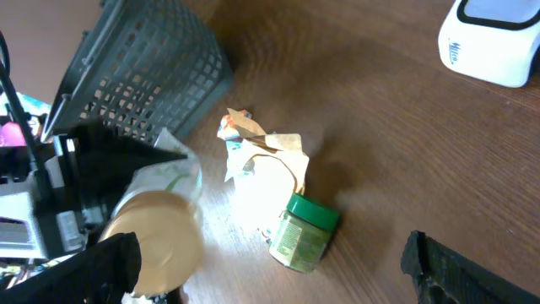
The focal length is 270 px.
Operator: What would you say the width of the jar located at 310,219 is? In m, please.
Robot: approximately 0.061m
